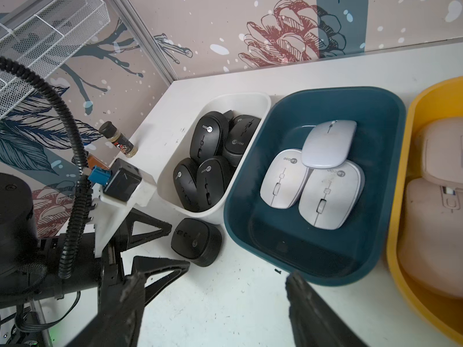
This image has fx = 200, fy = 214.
Is the black mouse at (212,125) within 25 in of the gripper's fingertips, taking the shortest straight path? Return JSON.
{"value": true}
Between the yellow box at (434,105) and the blue bin at (334,257), which object is the closer one to the gripper's fingertips? Return JSON.
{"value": "blue bin"}
For the white mice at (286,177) to end up at the black mouse, does it shift right or left? Return JSON.
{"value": "left"}
